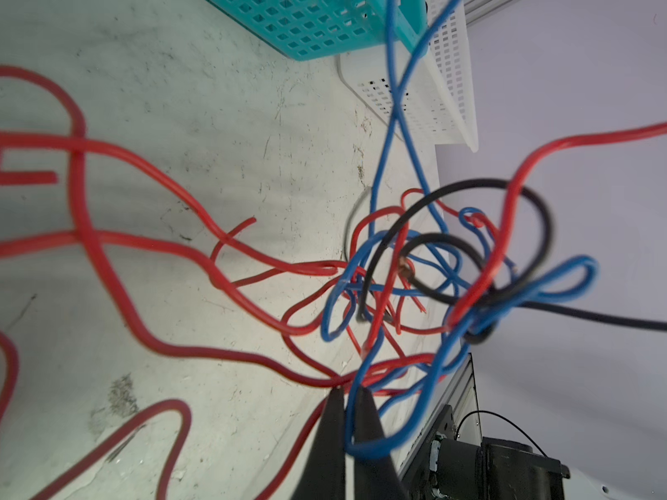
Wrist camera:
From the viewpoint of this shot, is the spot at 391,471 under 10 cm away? Yes
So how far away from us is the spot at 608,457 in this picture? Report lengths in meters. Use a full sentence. The camera is separated from the spot at 608,457 by 0.511 m.
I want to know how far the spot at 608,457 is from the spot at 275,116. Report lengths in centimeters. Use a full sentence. Measured point to point, the spot at 608,457 and the spot at 275,116 are 79.5 cm apart.
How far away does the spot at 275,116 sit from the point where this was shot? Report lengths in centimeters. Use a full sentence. Measured from the camera, the spot at 275,116 is 23.0 cm away.
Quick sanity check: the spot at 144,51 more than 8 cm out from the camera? Yes
